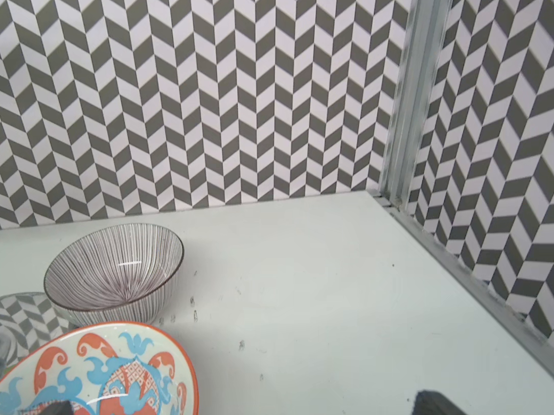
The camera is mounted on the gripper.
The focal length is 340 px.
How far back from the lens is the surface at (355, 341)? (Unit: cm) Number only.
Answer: 31.8
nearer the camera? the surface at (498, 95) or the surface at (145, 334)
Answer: surface at (145, 334)
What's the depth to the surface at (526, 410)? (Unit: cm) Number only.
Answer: 28.7
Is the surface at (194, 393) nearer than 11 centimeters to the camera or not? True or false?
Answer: False.
